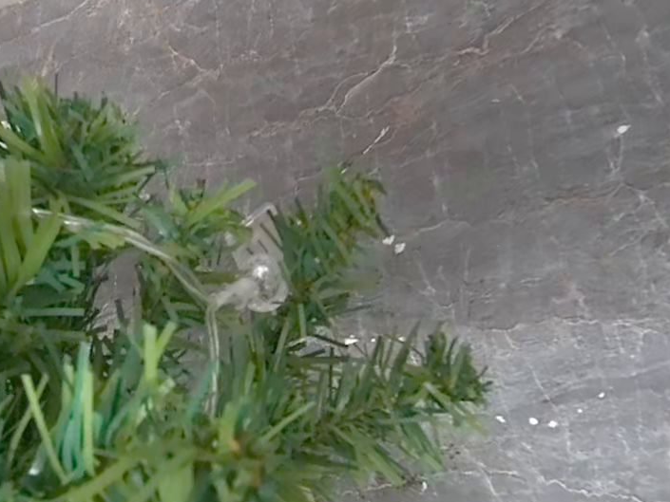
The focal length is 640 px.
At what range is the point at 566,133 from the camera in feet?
1.15

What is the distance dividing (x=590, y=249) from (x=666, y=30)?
3.96 inches

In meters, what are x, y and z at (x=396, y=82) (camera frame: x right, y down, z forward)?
(0.029, -0.085, 0.389)

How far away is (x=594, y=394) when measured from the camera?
1.005 ft

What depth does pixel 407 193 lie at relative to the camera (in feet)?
1.20

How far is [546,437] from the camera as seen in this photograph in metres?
0.31

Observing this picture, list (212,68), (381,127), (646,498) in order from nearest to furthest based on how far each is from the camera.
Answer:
(646,498)
(381,127)
(212,68)

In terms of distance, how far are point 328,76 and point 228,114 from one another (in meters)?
0.07

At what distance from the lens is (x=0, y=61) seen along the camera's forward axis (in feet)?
1.71

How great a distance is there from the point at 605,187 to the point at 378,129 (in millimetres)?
116

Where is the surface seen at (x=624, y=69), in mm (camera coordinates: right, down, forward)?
(128, -75, 352)

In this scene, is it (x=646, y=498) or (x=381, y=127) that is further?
(x=381, y=127)

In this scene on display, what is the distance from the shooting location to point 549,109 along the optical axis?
357mm

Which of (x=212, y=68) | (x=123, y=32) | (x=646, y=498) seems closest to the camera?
(x=646, y=498)

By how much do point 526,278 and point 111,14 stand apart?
35.1 cm

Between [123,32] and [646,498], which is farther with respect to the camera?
[123,32]

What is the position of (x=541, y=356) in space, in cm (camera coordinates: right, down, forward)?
(9.1, 4.8, 31.8)

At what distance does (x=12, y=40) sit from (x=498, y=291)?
0.44 metres

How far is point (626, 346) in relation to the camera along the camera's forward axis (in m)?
0.31

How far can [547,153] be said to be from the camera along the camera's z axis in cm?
35.0

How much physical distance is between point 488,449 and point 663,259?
0.11 meters

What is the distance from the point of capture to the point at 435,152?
1.209 ft
